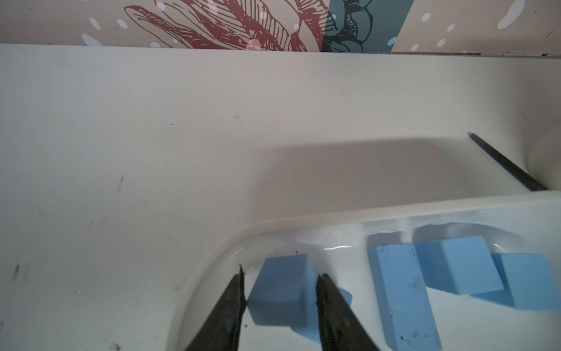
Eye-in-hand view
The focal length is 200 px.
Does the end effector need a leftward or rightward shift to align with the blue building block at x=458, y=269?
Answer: Right.
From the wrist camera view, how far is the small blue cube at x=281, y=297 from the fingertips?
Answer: About 0.016m.
